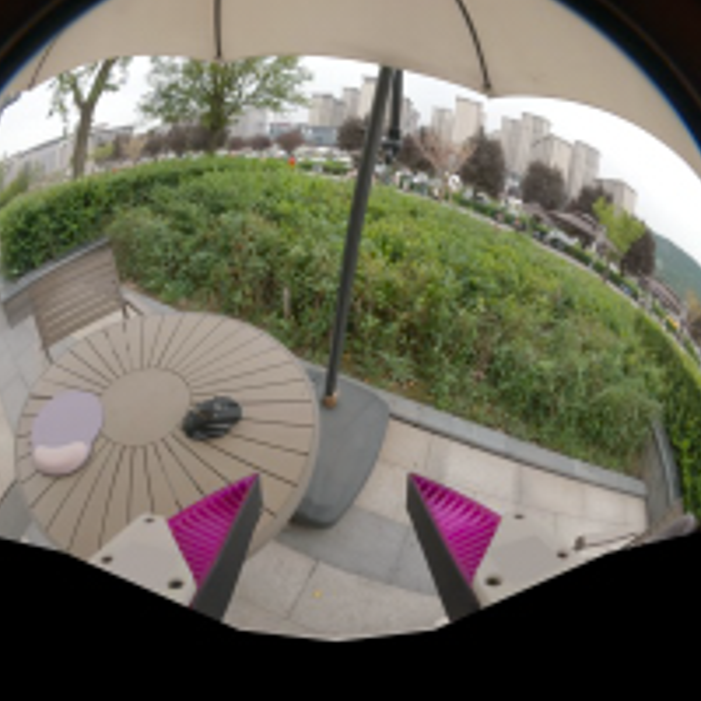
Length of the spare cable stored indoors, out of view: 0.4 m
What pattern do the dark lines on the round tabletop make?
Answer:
Lines radiating outward from the centre
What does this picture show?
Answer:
A gripper with bright magenta finger pads is held near a round outdoor table with a black object and a pale purple pad on it, under a beige umbrella beside green bushes, with tall buildings in the distance.
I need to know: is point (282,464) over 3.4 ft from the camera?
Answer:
no
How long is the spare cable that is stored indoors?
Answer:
The spare cable is 0.4 m long.
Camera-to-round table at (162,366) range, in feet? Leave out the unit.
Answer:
2.2
